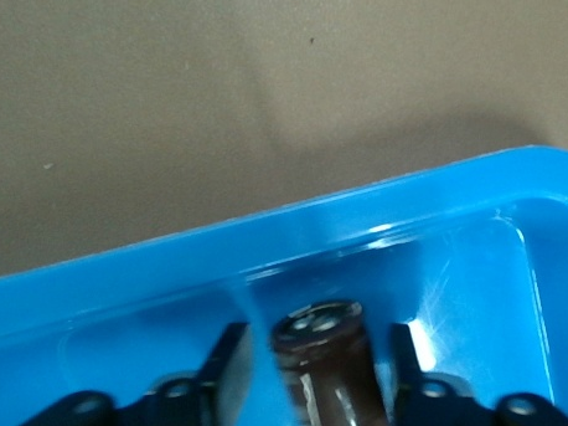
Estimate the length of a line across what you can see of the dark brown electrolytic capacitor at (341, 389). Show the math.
Actual span: about 2.4 cm
Edge pixels: (293, 401), (378, 381)
Span in pixels = sqrt((378 - 293)^2 + (401 - 381)^2) = 87 px
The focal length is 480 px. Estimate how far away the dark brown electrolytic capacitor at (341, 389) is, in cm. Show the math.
Distance = focal length * actual span / span in pixels = 480 * 2.4 / 87 = 13.2 cm
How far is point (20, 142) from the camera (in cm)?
14.4
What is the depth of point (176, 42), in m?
0.146
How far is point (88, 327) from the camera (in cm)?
14.9
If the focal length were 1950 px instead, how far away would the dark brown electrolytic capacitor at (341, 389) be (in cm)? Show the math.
Distance = focal length * actual span / span in pixels = 1950 * 2.4 / 87 = 53.8 cm
